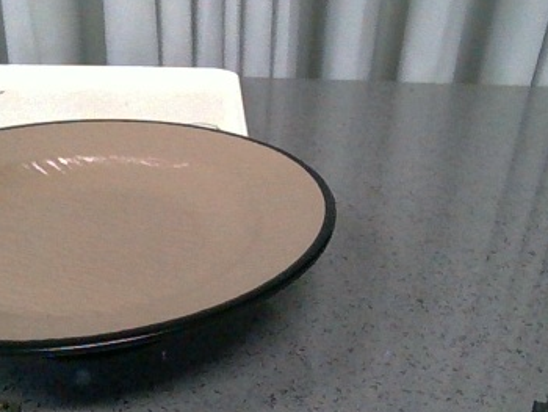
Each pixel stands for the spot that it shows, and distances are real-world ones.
**Question:** Give an estimate of the distance between the point at 406,212 and the point at 353,113.
**Answer:** 226 millimetres

**Question:** Camera-to-point at 353,113 range?
**Answer:** 612 millimetres

**Question:** What's the depth to the point at 345,401?
**Answer:** 236 millimetres

**Question:** Work out which of the point at 166,2 and the point at 406,212 is closer to the camera.
**Answer:** The point at 406,212

**Question:** How far off is the point at 254,232 from whoever took this picture?
**Answer:** 280 millimetres

